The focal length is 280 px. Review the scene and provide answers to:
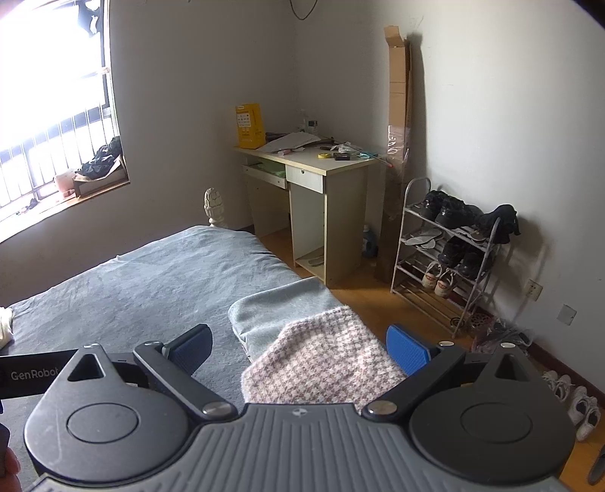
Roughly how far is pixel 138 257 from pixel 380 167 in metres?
1.16

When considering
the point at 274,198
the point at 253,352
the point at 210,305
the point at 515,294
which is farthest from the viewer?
the point at 274,198

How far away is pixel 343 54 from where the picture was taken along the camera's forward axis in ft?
4.02

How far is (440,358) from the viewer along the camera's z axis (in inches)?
2.97

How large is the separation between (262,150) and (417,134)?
2.585 feet

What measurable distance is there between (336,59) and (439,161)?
0.81 metres

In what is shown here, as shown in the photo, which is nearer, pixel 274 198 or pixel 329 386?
pixel 329 386

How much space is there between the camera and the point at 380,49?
1.05m

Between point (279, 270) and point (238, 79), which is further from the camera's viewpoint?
point (238, 79)

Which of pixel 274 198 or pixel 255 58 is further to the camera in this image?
pixel 274 198

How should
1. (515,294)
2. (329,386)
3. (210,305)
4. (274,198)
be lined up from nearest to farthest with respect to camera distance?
(329,386)
(210,305)
(515,294)
(274,198)

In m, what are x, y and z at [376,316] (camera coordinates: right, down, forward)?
(0.358, 0.260, 1.291)

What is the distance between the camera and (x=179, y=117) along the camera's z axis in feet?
4.35

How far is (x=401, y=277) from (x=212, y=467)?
1442 mm

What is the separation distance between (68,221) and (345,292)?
1.60 m

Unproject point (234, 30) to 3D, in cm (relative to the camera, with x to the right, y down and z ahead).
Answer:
(-38.6, -134.4, 120.9)

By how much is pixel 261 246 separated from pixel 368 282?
0.76 m

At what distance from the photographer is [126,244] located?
1.46 m

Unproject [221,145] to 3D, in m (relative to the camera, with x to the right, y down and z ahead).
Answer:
(-0.466, -0.687, 1.533)

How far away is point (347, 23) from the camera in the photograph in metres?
1.10

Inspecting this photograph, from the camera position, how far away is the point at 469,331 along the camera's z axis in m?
1.12

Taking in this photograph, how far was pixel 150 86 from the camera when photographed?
114.2 cm

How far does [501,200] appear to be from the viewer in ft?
3.06
